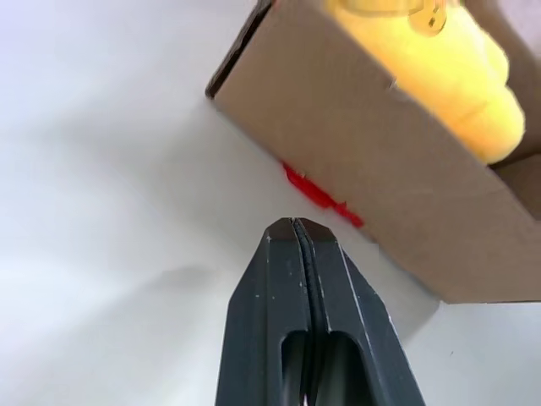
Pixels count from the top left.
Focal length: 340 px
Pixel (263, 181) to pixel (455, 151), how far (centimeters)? 6.9 centimeters.
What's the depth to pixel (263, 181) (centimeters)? 13.6 centimeters.
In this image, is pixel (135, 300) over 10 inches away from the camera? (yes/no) No.
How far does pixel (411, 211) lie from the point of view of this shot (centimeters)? 12.5 centimeters.
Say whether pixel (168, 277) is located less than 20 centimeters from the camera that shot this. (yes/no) Yes.
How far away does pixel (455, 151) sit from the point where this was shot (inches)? 4.1 inches.
